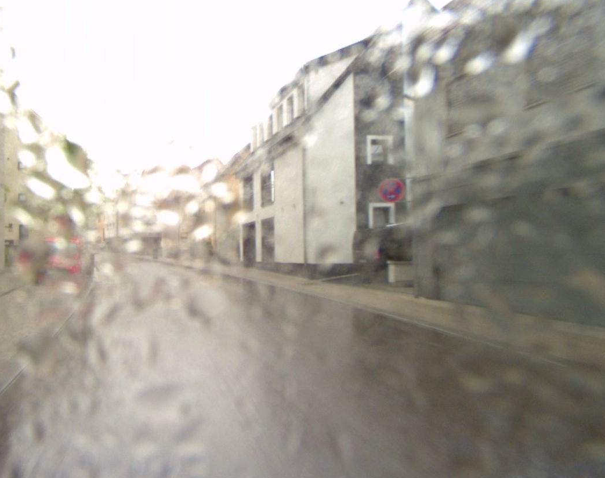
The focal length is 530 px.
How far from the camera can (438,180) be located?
13.5 m

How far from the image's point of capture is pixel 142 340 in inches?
338

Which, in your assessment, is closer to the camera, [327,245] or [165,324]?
[165,324]

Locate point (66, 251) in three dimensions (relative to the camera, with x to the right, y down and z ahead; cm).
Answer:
(-957, 50, 1964)

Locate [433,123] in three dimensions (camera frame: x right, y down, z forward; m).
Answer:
(2.79, -2.71, 13.86)

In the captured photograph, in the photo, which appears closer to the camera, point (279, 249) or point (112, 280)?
point (112, 280)

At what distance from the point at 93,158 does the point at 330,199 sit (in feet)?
35.9

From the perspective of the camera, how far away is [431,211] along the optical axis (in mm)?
13862

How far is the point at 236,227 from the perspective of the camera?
35.5 m

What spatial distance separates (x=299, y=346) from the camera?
8534 mm

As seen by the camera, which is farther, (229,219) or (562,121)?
(229,219)

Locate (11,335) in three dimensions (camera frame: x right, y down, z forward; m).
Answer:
(-5.24, 1.75, 8.47)

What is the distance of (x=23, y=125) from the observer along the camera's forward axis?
42772 millimetres

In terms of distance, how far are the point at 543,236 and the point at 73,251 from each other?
15939mm

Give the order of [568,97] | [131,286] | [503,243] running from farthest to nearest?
[131,286], [503,243], [568,97]

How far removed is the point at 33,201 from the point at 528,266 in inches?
1679

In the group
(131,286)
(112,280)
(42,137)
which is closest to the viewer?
(131,286)

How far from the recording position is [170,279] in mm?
21977

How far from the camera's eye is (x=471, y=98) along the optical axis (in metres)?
12.8

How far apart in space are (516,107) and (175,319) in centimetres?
767

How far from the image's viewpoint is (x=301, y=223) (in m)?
22.4

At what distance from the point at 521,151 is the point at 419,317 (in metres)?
3.66

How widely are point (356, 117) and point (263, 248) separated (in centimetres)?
873
